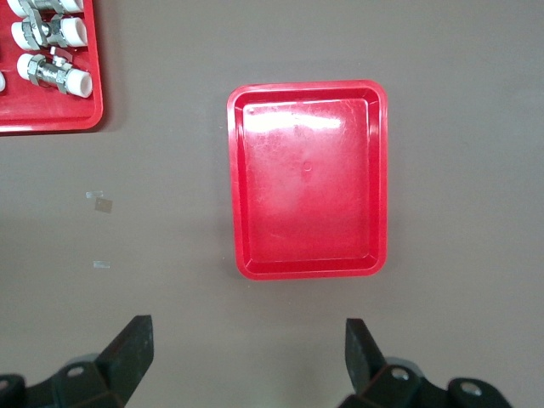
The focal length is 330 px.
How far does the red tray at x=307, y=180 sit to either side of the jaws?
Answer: 7.4 cm right
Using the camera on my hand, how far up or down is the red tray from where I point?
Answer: 5.4 cm up
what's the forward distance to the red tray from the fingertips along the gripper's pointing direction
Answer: approx. 43.0 cm
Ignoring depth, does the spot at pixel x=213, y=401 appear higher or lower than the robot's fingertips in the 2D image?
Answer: lower
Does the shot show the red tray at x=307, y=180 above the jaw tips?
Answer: yes
